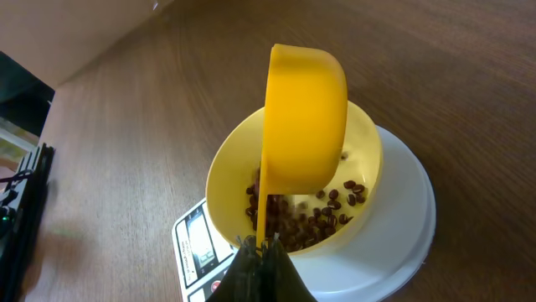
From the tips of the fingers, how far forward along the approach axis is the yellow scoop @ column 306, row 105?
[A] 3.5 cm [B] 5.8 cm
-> [A] 3.5 cm
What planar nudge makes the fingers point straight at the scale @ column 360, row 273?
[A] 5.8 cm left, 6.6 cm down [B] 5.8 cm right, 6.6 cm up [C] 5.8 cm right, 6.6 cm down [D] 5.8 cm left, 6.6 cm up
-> [C] 5.8 cm right, 6.6 cm down
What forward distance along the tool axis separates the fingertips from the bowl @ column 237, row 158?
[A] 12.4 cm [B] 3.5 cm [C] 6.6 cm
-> [A] 12.4 cm
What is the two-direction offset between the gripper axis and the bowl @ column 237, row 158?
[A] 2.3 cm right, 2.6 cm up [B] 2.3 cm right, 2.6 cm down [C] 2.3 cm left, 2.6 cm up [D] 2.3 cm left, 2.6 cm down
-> [D] 2.3 cm left, 2.6 cm down
